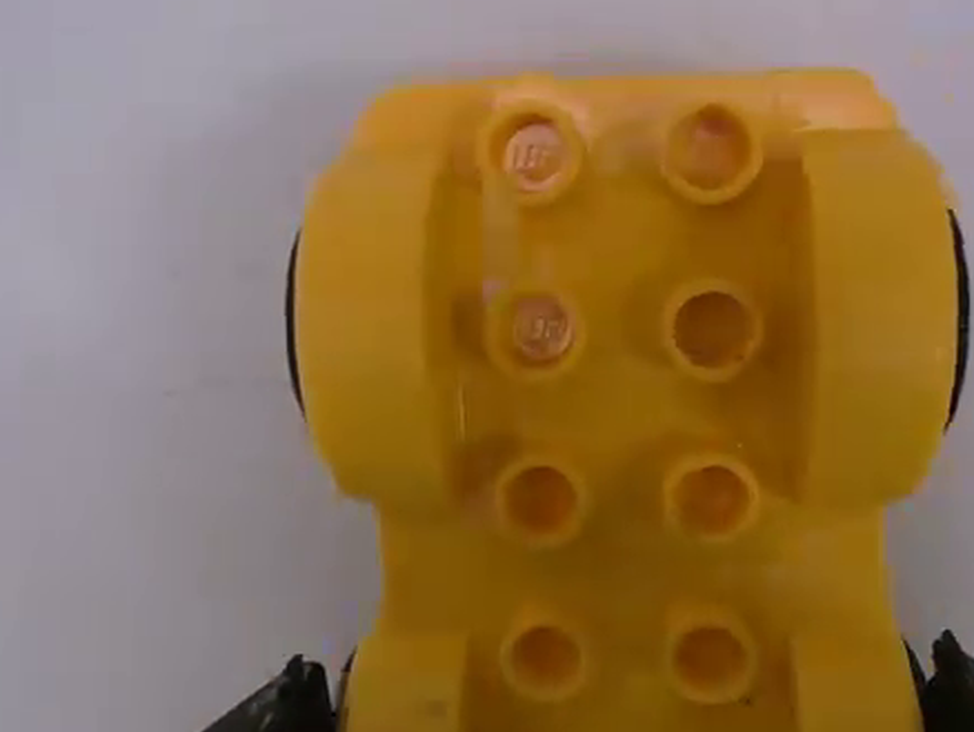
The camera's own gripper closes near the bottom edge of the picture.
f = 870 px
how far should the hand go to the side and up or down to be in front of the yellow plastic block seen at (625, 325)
0.1 cm to the right and 4.4 cm up to line up with the yellow plastic block.

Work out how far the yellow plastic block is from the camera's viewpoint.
7.9 cm, roughly.

